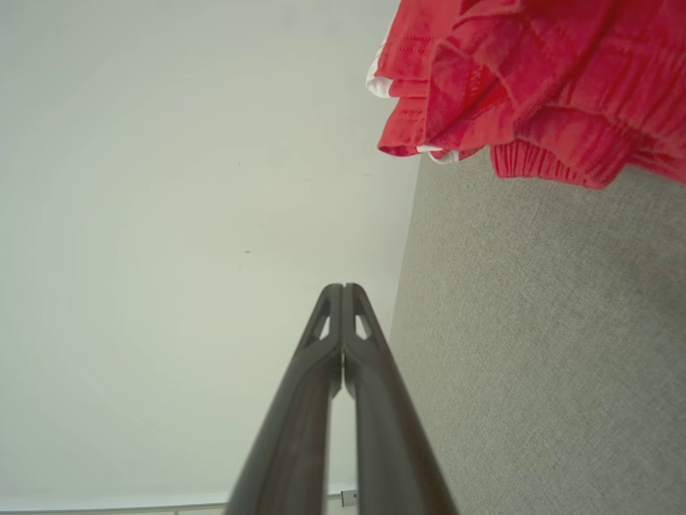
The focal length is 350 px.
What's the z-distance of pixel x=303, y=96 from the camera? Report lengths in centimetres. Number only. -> 49.6
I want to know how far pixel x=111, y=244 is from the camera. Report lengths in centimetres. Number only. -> 59.6
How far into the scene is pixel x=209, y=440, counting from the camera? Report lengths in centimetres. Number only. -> 88.5
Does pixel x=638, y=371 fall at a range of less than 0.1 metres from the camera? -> no
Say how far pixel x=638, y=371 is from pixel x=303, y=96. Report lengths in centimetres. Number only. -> 48.9
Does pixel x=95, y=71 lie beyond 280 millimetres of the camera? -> yes
